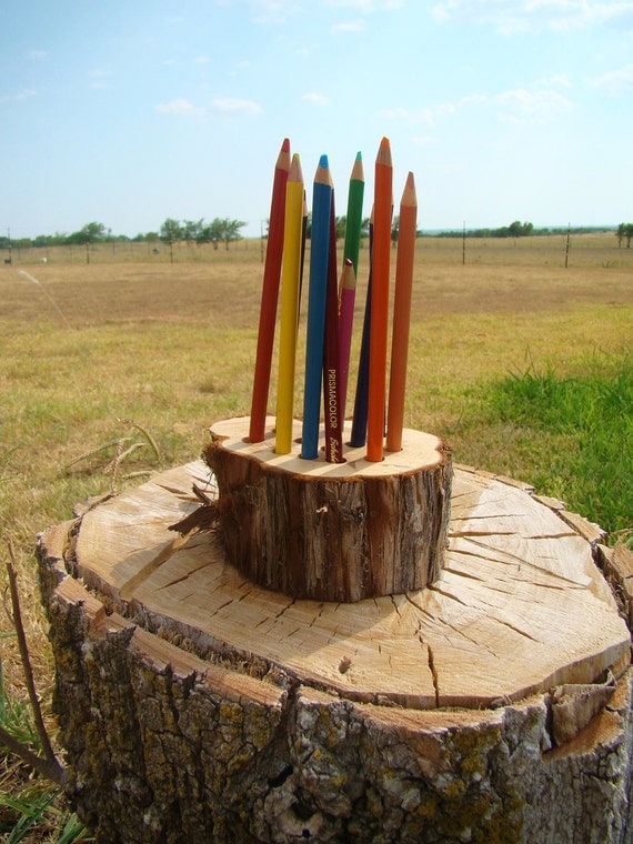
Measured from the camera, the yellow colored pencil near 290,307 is 0.512 meters away.
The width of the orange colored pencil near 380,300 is 0.007 meters.
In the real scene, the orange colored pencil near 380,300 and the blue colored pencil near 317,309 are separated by 0.031 meters, point to point.
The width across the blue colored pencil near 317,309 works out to 0.007 meters.
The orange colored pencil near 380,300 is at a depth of 0.507 meters.
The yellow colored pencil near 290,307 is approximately 0.007 meters in width.
